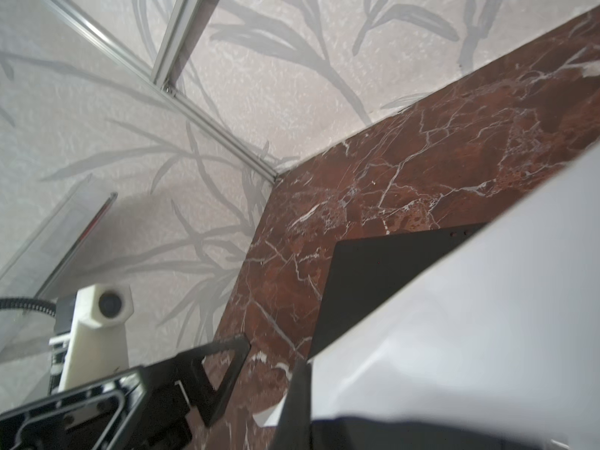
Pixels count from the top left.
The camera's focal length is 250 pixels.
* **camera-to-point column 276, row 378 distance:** 402 mm
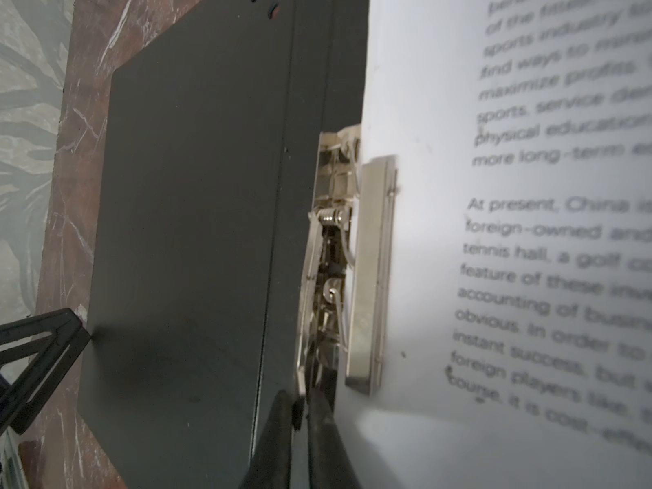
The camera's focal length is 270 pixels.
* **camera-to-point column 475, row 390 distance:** 75 mm
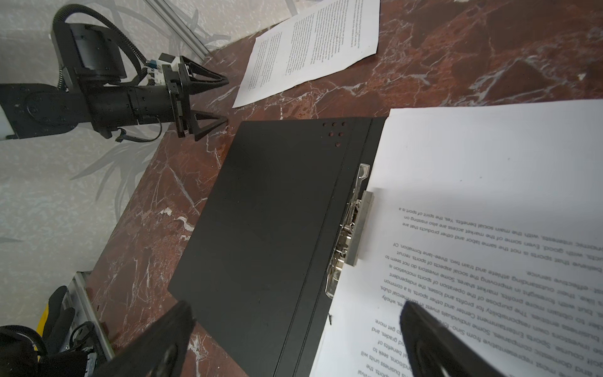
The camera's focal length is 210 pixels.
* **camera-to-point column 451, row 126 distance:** 211 mm
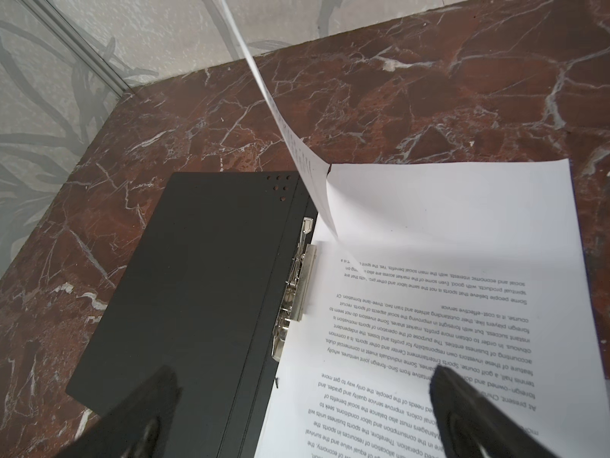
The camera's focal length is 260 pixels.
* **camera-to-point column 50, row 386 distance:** 320 mm
